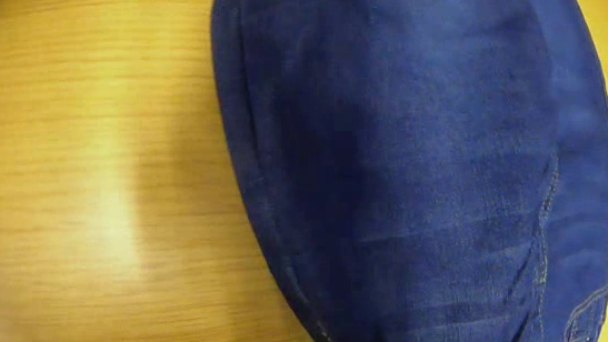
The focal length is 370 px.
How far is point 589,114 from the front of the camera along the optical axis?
0.210 meters

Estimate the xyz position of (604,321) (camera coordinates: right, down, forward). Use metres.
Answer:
(0.276, 0.150, 0.213)

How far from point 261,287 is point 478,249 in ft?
0.301

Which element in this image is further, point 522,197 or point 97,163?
point 522,197

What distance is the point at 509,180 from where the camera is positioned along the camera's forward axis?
0.145 m

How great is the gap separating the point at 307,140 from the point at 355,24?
0.057 m

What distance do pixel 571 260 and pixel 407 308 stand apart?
156 mm

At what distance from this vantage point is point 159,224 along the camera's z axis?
0.365 ft

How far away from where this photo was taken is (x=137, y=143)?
11.1 centimetres

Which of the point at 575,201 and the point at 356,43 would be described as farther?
the point at 575,201

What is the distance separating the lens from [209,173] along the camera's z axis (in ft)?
0.391

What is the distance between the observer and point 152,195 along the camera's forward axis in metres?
0.111

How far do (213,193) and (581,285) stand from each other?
0.263 meters

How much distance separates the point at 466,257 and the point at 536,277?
0.073m

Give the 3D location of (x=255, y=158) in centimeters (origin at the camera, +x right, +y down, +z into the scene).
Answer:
(-1.7, -0.5, 12.2)

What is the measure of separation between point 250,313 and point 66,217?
77mm

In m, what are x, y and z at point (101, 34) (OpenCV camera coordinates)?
(-0.075, -0.059, 0.107)

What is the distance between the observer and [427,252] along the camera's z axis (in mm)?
129

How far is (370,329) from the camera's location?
4.90 inches

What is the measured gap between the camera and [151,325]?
0.105 metres
